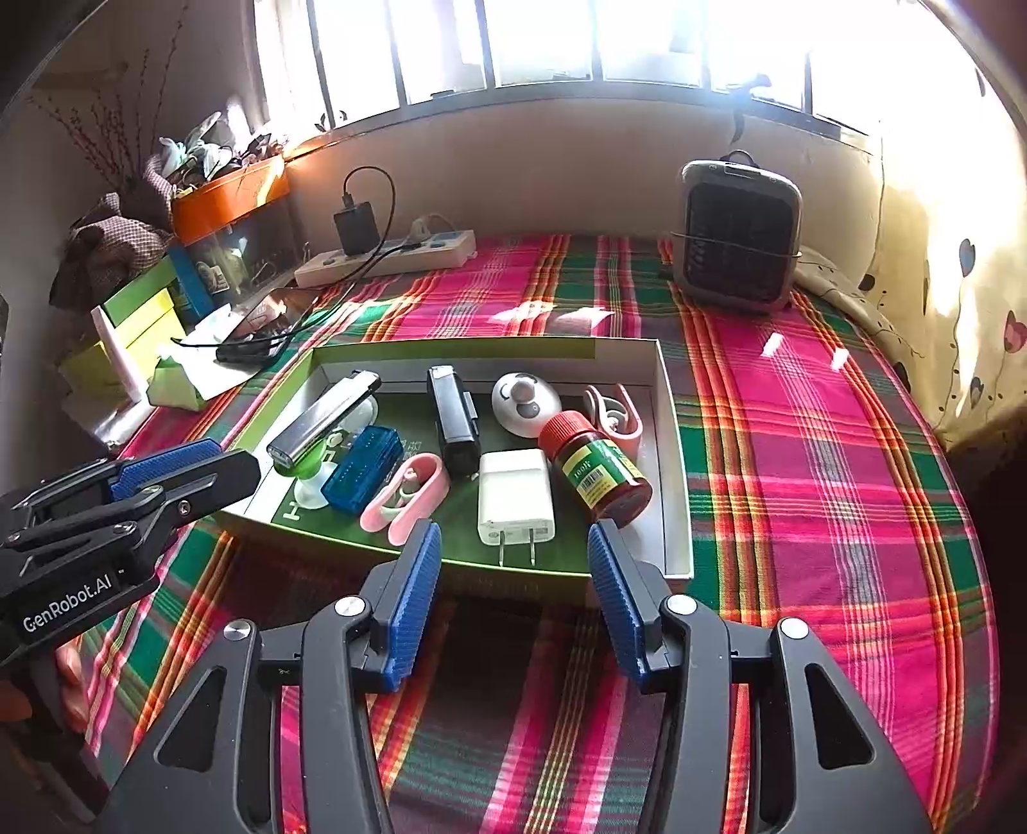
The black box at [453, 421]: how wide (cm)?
2.1 cm
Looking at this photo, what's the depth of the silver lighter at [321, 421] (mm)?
192 mm
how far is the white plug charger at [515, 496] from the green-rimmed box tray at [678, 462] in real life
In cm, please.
7.2 cm
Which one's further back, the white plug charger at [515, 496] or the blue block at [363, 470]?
the blue block
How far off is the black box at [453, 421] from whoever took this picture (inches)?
7.8 in
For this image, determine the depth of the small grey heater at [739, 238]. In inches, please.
10.3 in
